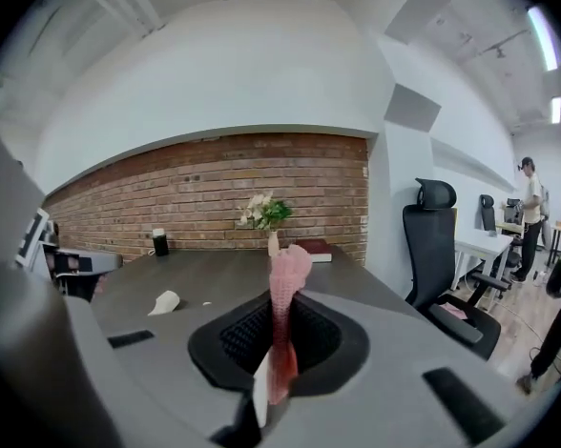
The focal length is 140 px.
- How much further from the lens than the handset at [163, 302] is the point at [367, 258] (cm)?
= 56
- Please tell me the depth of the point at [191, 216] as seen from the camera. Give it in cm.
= 80
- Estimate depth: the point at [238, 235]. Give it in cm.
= 83
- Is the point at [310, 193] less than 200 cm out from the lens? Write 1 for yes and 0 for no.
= 1
